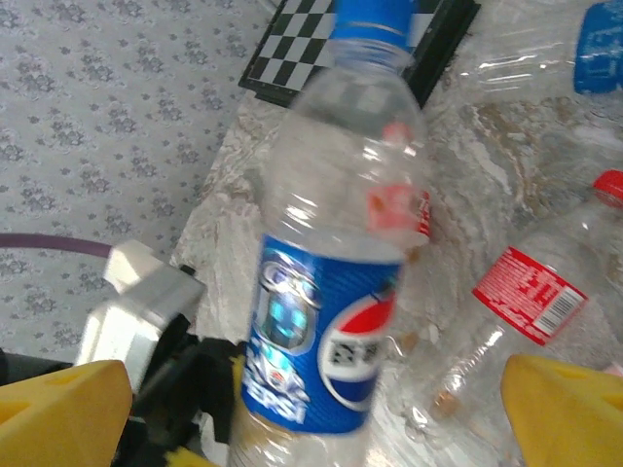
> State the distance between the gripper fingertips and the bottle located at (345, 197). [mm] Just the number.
67
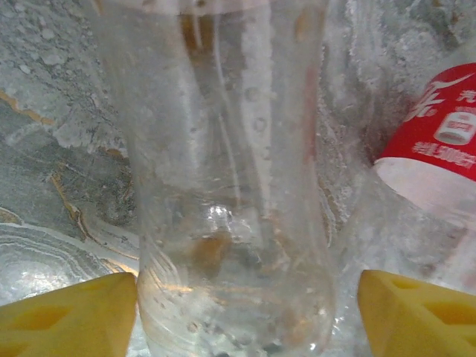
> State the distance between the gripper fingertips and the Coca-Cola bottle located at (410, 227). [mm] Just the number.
119
